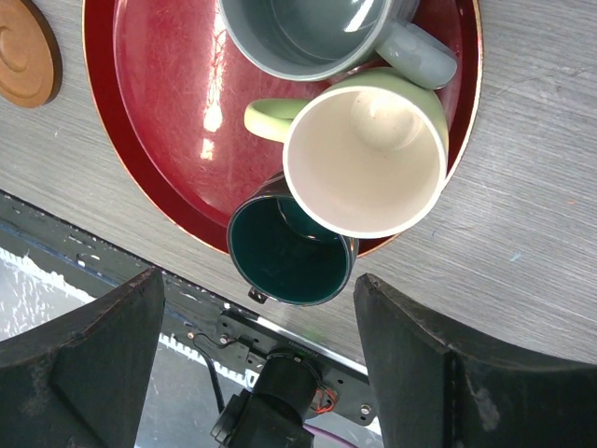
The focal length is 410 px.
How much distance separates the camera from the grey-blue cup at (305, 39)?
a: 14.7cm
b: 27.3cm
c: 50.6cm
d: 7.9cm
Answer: b
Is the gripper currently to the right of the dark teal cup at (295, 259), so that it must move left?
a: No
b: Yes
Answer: a
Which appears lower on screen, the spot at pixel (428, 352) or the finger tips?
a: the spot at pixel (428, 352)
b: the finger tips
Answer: a
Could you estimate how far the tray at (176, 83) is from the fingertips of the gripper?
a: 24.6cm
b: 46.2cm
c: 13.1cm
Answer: a
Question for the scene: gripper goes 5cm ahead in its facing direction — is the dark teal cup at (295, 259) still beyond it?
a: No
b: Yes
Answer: b
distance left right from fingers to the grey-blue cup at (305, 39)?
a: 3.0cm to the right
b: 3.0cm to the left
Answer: a
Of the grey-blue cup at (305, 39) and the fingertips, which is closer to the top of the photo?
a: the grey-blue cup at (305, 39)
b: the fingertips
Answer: a
